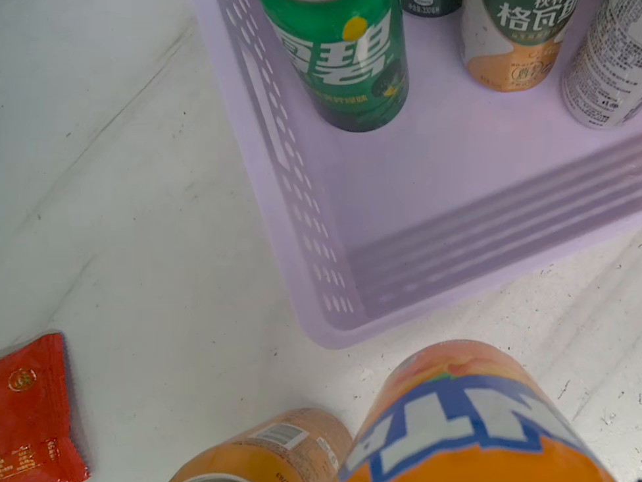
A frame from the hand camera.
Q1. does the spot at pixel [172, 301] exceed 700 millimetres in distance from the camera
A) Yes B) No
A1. B) No

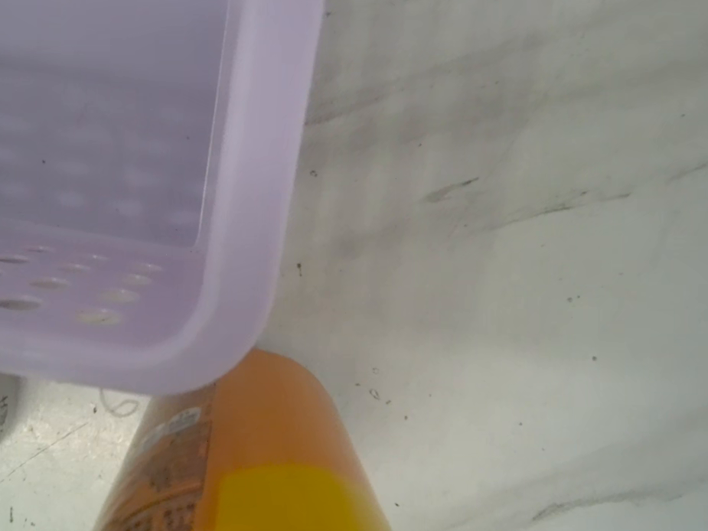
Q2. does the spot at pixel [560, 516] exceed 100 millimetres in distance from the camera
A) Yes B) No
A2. A) Yes

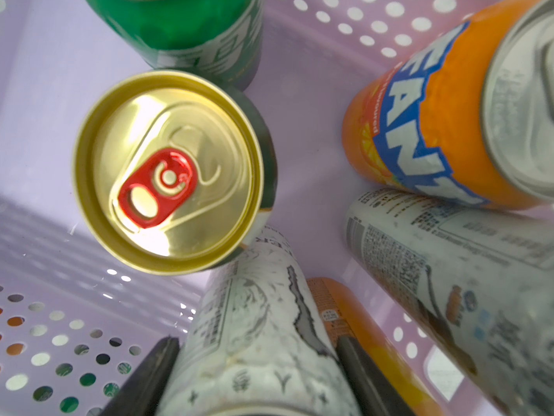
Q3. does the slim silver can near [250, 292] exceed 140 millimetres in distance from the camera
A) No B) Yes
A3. A) No

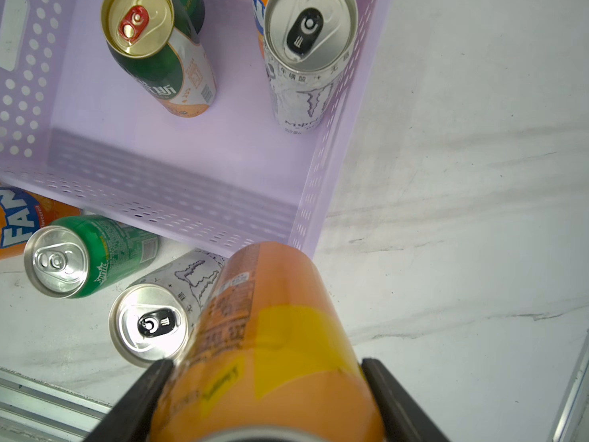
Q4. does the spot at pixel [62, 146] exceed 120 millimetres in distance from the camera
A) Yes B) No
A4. A) Yes

